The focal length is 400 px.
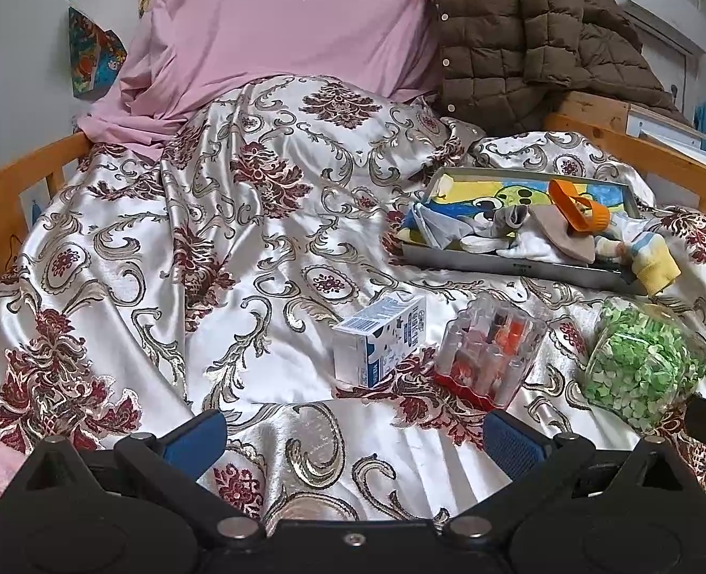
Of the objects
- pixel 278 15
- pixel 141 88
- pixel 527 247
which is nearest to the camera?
pixel 527 247

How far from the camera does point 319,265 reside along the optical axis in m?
0.512

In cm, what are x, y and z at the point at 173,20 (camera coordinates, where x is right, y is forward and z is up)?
(-49.2, 83.7, 74.8)

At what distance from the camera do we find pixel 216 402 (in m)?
0.303

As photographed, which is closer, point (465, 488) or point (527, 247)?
point (465, 488)

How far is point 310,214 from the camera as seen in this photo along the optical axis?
672 millimetres

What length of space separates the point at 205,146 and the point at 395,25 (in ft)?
2.669

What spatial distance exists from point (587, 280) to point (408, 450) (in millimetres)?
352

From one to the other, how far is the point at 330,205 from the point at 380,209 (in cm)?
8.9

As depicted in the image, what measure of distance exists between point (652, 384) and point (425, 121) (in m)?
0.749

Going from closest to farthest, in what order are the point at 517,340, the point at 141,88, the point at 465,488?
the point at 465,488 < the point at 517,340 < the point at 141,88

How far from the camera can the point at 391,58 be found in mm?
1113

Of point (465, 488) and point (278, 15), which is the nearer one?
point (465, 488)

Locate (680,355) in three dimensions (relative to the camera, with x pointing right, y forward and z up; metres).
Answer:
(0.316, 0.283, -0.058)

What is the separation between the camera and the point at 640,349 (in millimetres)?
293

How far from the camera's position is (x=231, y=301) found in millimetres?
412

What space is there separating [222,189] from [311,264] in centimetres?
24.1

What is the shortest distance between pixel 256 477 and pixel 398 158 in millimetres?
674

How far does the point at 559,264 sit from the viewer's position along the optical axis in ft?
1.506

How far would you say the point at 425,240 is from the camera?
543 mm

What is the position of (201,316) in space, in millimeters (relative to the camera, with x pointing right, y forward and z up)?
(-156, 389, -28)

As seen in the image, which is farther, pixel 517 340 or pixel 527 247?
pixel 527 247

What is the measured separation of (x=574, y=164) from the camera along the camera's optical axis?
2.290ft
